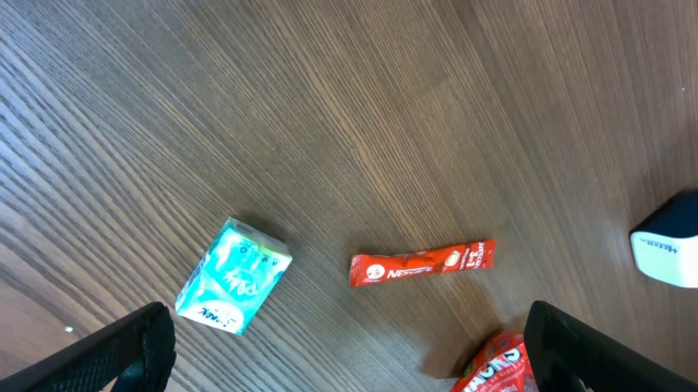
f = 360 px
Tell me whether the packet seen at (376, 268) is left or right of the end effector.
right
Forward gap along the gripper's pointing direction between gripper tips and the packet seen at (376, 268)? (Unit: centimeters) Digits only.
17.2
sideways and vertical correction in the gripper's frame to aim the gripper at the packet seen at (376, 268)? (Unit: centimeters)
2.3 to the right and 11.4 down
